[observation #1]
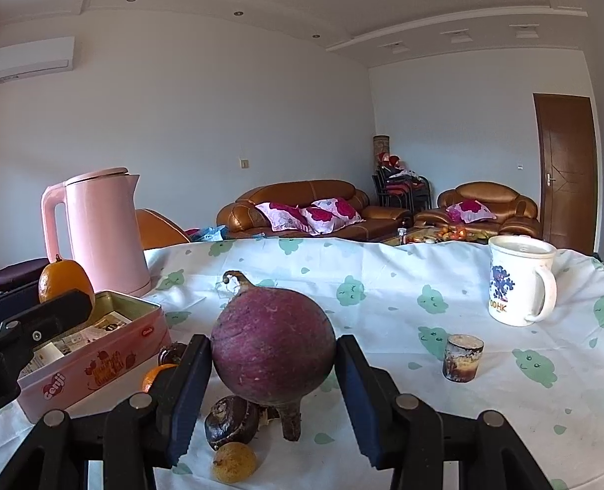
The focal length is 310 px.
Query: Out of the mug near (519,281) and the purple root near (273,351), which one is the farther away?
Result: the mug
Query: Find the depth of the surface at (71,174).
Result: approximately 191.4 cm
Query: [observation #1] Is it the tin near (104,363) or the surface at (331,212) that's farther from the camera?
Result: the surface at (331,212)
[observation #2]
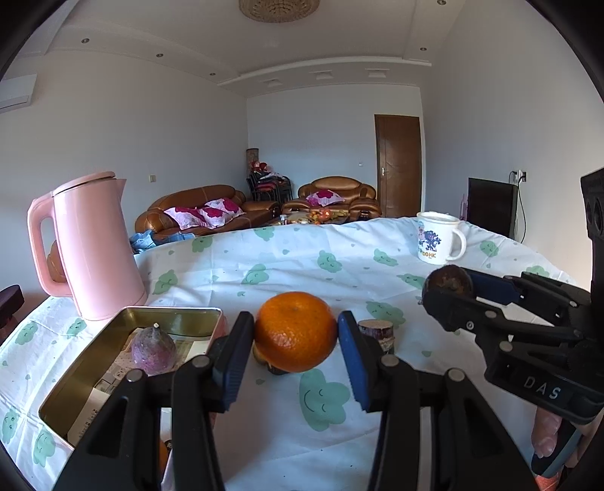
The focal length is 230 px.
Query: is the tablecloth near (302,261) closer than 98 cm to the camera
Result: yes
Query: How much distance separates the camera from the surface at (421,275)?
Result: approximately 37.8 cm
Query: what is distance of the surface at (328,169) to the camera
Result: approximately 415.2 cm
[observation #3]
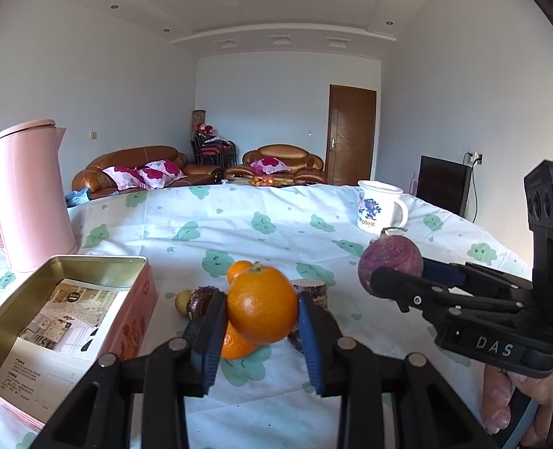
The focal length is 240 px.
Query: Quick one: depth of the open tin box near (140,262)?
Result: approximately 21.9 cm
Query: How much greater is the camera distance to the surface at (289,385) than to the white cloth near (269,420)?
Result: approximately 3.0 cm
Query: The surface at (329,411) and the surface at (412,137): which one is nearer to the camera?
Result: the surface at (329,411)
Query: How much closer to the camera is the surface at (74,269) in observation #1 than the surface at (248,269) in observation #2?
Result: 29.2 cm
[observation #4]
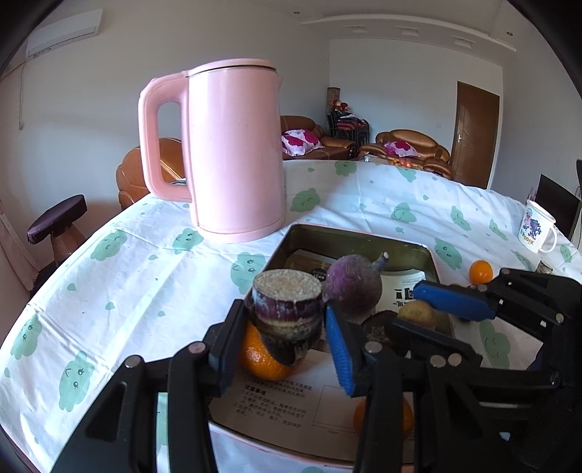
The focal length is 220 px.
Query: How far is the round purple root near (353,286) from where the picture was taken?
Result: approximately 16.1 cm
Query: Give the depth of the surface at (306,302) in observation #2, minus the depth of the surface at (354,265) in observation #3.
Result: -21.1 cm
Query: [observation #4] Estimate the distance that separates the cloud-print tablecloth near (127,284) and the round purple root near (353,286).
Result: approximately 23.5 cm
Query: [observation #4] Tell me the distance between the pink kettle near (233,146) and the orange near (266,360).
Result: approximately 21.5 cm
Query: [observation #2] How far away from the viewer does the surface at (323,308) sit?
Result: approximately 12.0 cm
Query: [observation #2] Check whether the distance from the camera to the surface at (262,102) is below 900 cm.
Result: yes
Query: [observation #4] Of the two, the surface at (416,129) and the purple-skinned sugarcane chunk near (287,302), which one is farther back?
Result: the surface at (416,129)
